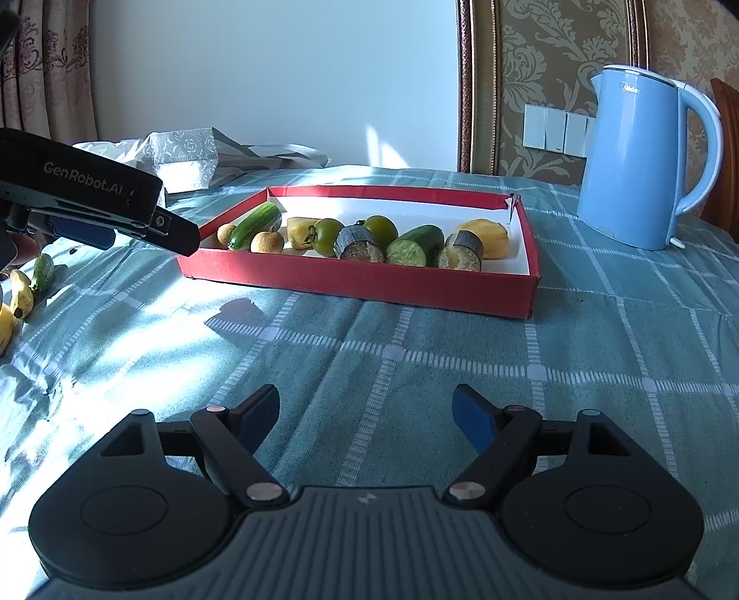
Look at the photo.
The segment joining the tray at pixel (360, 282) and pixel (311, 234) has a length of 83 mm.
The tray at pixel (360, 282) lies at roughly 247 mm from the camera.
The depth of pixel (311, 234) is 298 mm.
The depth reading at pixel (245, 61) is 673 mm.
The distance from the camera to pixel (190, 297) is 274 mm.
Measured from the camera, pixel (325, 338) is 223 mm away.
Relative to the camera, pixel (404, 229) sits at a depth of 353 mm.
